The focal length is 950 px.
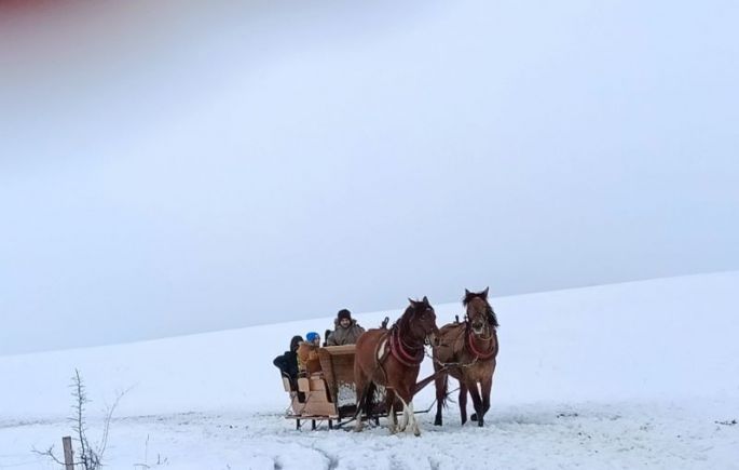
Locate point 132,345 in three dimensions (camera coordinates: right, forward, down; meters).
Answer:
(-16.63, 66.25, 7.71)

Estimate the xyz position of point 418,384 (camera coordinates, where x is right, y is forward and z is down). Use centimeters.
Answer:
(70, 1354, 213)

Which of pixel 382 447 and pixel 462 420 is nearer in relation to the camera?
pixel 382 447

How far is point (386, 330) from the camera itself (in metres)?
14.1

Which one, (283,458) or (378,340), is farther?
(378,340)

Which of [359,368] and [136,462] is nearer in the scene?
[136,462]

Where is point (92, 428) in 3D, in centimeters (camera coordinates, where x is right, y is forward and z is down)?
(-574, 1956, 400)

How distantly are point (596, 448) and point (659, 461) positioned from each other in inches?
39.7

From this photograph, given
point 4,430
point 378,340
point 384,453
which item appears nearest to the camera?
point 384,453

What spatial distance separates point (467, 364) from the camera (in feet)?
45.6

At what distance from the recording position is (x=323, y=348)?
1512cm

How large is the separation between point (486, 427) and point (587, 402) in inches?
188

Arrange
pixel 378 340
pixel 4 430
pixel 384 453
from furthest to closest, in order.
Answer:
1. pixel 4 430
2. pixel 378 340
3. pixel 384 453

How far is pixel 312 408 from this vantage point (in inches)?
613

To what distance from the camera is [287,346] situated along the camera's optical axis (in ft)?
142

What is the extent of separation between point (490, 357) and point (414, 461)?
319 centimetres

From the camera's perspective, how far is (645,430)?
1272cm

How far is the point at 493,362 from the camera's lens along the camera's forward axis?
13961 millimetres

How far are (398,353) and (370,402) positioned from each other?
185cm

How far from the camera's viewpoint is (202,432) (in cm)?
1638

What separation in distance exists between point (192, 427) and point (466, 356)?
6.53 m

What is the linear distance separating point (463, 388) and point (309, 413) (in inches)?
109

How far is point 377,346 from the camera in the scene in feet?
45.9
